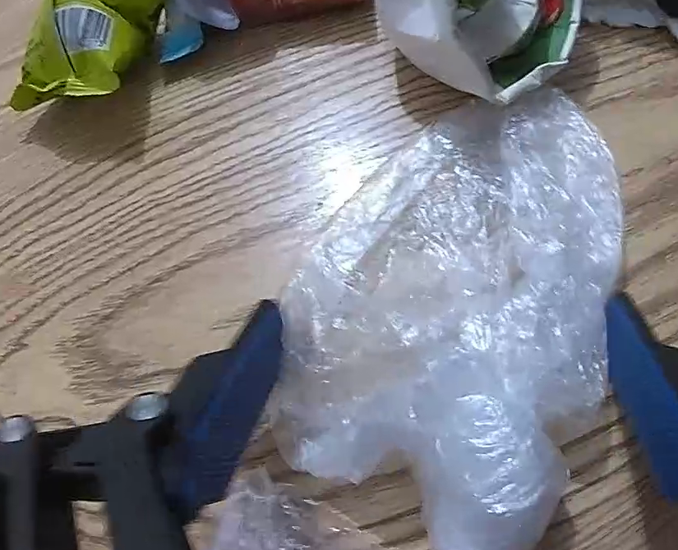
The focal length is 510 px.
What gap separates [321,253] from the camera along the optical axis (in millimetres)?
140

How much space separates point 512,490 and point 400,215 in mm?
80

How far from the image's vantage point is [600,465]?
103mm

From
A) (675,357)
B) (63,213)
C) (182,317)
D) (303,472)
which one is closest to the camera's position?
(675,357)

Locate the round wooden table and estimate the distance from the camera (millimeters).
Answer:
(26, 217), 174 millimeters

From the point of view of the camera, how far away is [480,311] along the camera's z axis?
123 mm

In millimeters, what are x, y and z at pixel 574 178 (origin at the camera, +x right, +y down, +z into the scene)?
(67, -26, 130)

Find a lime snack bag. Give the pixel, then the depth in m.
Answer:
(88, 28), 0.152 m

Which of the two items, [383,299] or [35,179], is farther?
[35,179]

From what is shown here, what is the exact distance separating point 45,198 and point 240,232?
0.304 feet

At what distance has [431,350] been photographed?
121mm

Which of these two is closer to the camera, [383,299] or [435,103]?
[383,299]

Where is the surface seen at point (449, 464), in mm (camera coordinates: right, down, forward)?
(23, 43, 106)

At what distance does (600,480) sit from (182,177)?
6.00 inches

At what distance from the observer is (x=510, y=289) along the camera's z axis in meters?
0.12

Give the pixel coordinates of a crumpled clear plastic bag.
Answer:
(437,364)

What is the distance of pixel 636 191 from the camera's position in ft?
0.42

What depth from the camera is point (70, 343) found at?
0.15 m

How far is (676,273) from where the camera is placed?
0.381ft

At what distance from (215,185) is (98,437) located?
98 millimetres
